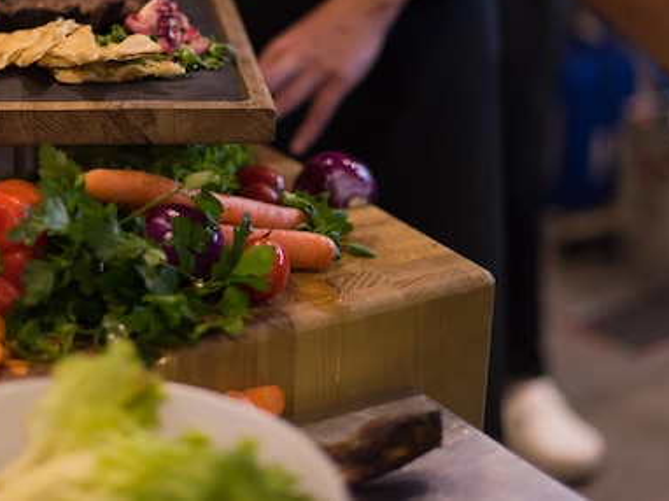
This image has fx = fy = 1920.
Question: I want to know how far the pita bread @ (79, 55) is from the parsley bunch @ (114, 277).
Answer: roughly 0.24 metres

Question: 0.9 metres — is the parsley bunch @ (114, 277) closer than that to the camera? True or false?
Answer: false

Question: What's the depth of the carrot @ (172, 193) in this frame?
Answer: roughly 1.54 metres

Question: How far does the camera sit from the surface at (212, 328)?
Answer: roughly 1.52 metres

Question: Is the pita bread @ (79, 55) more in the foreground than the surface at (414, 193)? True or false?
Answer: true

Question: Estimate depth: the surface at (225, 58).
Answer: roughly 1.74 metres

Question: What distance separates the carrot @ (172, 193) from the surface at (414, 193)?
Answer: roughly 0.73 metres

